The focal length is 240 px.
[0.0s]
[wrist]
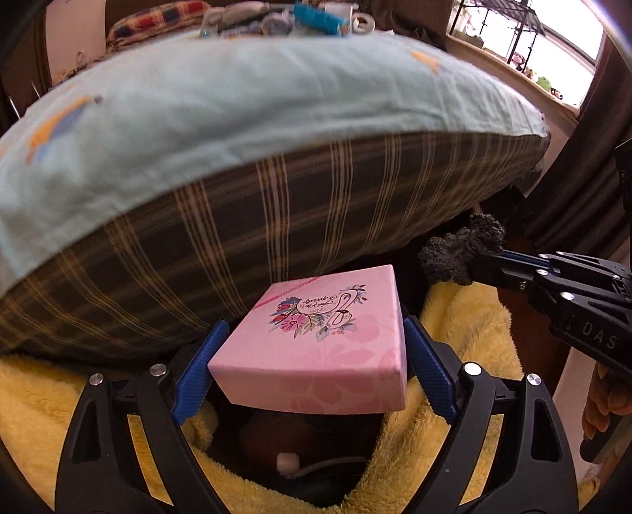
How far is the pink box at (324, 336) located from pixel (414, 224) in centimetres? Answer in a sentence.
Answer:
That's roughly 19.4 centimetres.
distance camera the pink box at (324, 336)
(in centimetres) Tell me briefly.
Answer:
Close to 8.5 centimetres.
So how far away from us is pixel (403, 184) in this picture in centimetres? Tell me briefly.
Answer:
16.8 centimetres.
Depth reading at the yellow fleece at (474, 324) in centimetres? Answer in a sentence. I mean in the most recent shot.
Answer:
The camera is 32.4 centimetres from the yellow fleece at (474, 324).
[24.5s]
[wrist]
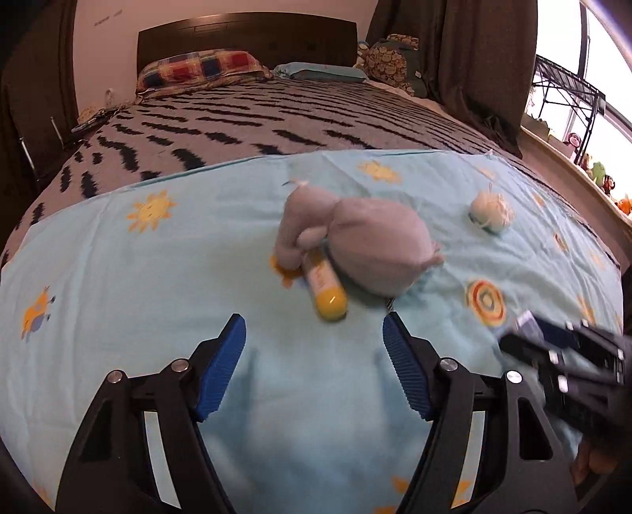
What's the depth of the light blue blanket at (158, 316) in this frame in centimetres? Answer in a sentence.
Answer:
Its depth is about 14.1 centimetres.
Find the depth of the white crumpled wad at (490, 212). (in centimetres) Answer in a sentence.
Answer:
The camera is 22.1 centimetres from the white crumpled wad at (490, 212).
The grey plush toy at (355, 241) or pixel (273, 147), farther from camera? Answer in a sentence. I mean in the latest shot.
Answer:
Pixel (273, 147) is deeper.
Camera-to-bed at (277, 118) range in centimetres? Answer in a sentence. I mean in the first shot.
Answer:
It's about 10.1 centimetres away.
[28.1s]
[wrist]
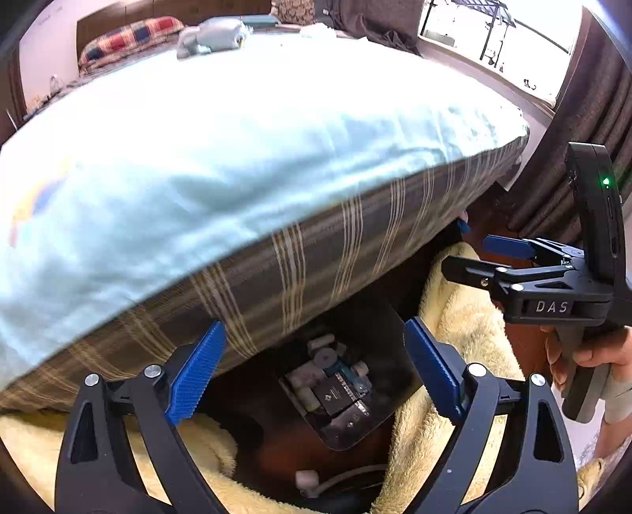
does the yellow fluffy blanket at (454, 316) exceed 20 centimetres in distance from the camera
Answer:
Yes
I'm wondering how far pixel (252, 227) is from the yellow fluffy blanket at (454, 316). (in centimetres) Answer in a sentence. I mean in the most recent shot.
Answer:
I get 43.7 centimetres.
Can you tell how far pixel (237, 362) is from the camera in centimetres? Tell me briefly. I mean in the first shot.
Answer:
Estimated at 8.1 centimetres.
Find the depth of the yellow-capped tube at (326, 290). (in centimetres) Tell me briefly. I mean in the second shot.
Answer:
Estimated at 15.5 centimetres.
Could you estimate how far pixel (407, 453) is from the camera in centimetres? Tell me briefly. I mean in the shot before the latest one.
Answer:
9.4 centimetres from the camera.
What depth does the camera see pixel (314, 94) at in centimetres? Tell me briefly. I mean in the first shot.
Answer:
10.5 centimetres or so.
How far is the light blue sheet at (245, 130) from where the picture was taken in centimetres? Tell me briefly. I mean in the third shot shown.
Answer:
Around 9.4 centimetres.
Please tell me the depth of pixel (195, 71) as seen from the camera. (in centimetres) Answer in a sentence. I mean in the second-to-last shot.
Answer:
That's 79.9 centimetres.
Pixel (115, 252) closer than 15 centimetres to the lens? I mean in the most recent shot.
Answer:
Yes
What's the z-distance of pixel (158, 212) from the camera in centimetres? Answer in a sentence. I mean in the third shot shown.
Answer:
It's about 7.6 centimetres away.
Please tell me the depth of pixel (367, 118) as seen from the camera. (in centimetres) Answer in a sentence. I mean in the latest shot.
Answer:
It's about 12.1 centimetres away.
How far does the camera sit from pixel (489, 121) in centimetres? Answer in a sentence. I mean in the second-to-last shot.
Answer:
I'd say 81.6 centimetres.
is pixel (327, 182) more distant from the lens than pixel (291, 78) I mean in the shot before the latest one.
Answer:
No
